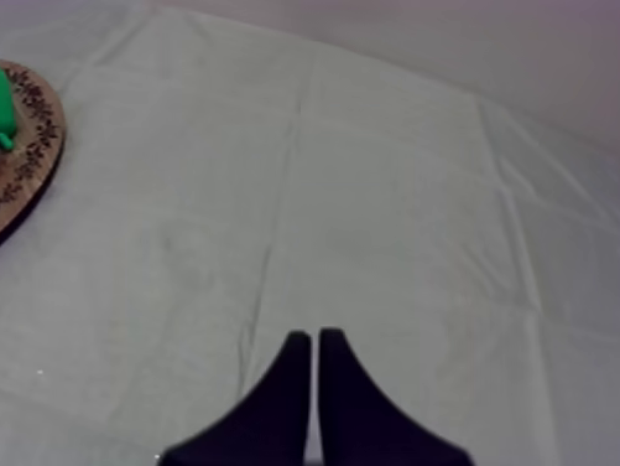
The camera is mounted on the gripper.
Input: Say the depth of pixel (144,162). Use inches. Tell me briefly.
Output: Around 15.0in.
Input: Report the depth value at pixel (243,356). Use inches. Tell me briefly.
Output: 11.1in from the camera.
Input: distance camera pixel (587,326)
Use inches. Tell me briefly.
Output: The depth is 14.1in.
Input: Distance from camera to pixel (584,270) minus distance to pixel (259,362): what is it (inches)? Tell me briefly.
Output: My estimate is 5.1in.
Input: At what distance from the camera does pixel (589,179) appear (inches)? Tell me briefly.
Output: Approximately 21.5in.
Input: Estimate the camera's range to pixel (611,378). Use inches. Tell me briefly.
Output: Roughly 12.7in from the viewpoint.
